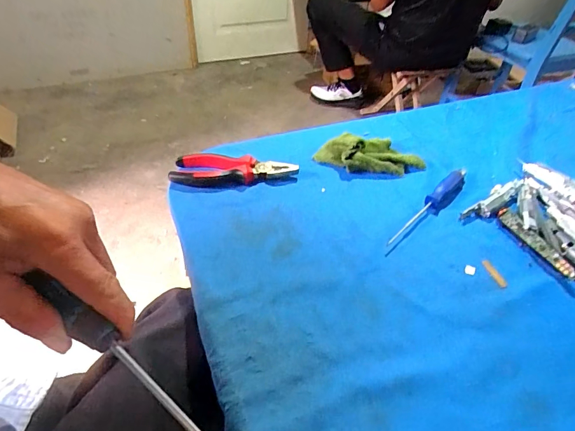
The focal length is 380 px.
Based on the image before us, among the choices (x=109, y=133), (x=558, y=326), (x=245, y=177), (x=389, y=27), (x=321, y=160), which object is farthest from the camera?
(x=109, y=133)

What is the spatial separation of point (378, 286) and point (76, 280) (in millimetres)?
270

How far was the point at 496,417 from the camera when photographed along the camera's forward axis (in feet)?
0.967

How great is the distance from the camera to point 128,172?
5.051 feet

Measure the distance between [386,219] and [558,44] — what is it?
146.3cm

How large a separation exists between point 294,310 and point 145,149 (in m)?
1.508

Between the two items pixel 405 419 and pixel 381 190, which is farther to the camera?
pixel 381 190

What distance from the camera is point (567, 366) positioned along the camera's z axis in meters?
0.328

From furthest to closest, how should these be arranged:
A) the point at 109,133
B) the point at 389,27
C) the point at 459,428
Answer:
1. the point at 109,133
2. the point at 389,27
3. the point at 459,428

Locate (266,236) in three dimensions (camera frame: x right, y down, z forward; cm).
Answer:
(-2.3, 2.3, 42.8)

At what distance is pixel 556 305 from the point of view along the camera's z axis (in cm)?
37.5

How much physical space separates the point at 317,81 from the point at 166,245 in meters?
1.382

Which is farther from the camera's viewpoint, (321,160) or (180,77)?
(180,77)

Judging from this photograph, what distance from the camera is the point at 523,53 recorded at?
1.583 metres

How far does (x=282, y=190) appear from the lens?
48.6cm

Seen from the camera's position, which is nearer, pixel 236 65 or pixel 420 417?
pixel 420 417

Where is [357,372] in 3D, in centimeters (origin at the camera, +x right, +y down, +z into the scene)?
(5.8, 13.0, 31.5)

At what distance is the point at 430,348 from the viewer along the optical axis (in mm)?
335

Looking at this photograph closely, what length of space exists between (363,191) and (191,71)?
2074 millimetres

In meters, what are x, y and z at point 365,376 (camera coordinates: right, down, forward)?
(0.064, 0.133, 0.312)

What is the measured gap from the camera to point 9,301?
0.727 feet

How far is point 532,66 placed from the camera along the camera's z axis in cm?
147.6

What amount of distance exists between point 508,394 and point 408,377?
0.081 meters
